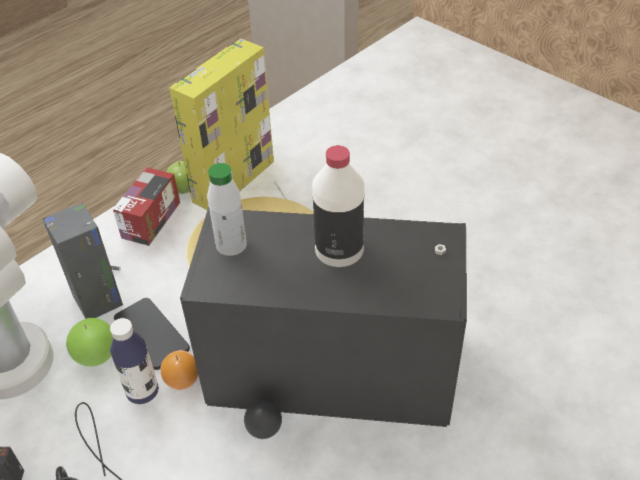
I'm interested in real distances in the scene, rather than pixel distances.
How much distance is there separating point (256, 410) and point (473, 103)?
0.916m

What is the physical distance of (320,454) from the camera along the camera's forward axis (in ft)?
3.827

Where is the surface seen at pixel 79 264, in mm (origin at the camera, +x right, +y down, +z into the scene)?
(-382, 39, 1264)

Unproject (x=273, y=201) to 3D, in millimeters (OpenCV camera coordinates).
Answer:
(-89, -74, 1527)

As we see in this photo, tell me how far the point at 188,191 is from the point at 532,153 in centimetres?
70.0

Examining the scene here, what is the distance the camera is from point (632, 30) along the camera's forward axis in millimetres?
1618

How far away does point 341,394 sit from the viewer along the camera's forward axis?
116.3cm

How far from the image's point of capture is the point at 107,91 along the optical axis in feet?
10.809

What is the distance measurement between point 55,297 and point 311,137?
0.620 metres

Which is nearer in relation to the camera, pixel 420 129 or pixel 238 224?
pixel 238 224

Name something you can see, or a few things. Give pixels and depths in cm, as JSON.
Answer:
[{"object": "ball", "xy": [262, 419], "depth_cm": 115.0}, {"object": "phone", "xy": [153, 330], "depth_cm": 132.6}]

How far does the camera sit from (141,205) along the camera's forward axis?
144.0cm

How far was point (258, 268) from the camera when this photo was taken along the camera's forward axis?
3.557 feet

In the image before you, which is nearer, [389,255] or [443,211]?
[389,255]

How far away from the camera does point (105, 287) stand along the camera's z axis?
1.327 m

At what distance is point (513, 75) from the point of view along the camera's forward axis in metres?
1.821

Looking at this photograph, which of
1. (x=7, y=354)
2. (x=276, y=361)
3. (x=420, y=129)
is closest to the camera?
(x=276, y=361)

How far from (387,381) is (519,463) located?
0.751 feet
